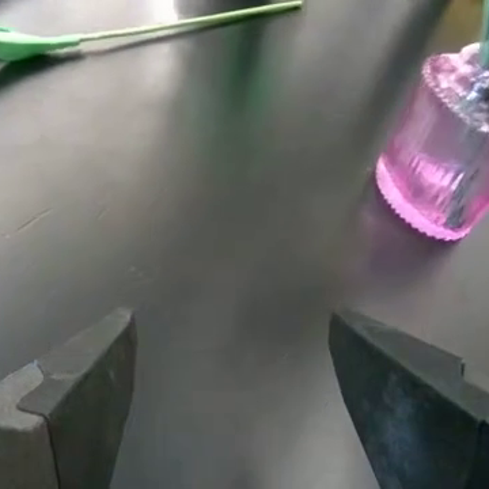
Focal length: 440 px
Q1. In the picture from the camera on the wrist, what's the up/down difference between the pink ribbed vase at 467,136 and the gripper's direction line in mm? Use signs: + is up.
A1. 37

Q2. Is the pink ribbed vase at 467,136 left or right of the gripper, and by how much in mm? Positive means right.
A2. 105

Q3. 50 mm forward along the gripper axis — would that still leave it short of the pink ribbed vase at 467,136?
A3. yes

